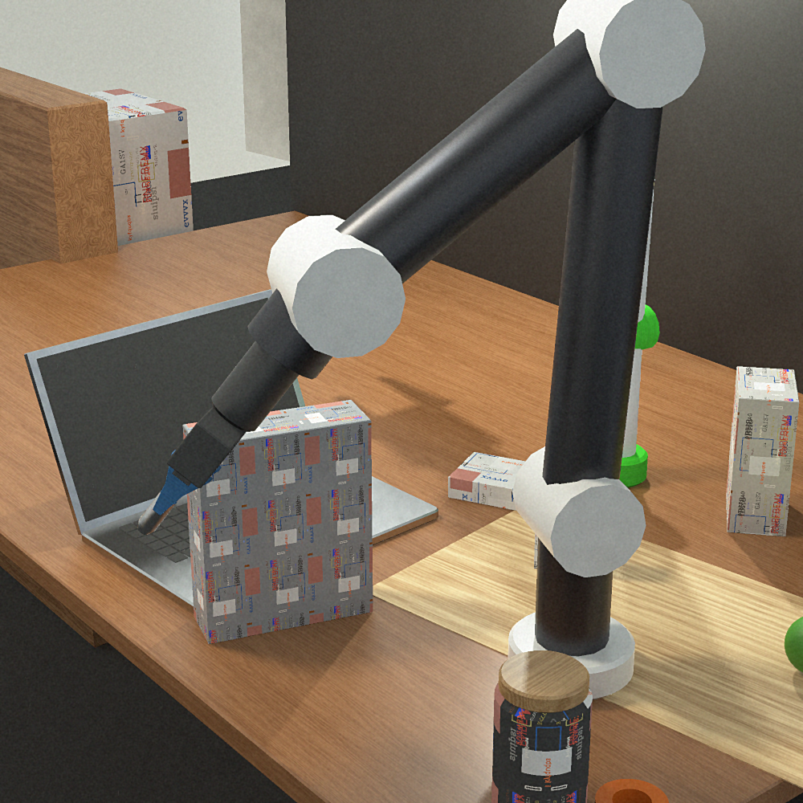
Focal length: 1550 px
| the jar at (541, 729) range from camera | 1.19 metres |
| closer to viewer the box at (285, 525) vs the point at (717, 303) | the box at (285, 525) |
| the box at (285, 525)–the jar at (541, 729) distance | 0.40 metres |
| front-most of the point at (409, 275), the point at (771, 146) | the point at (409, 275) |
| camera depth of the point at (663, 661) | 1.48 metres |
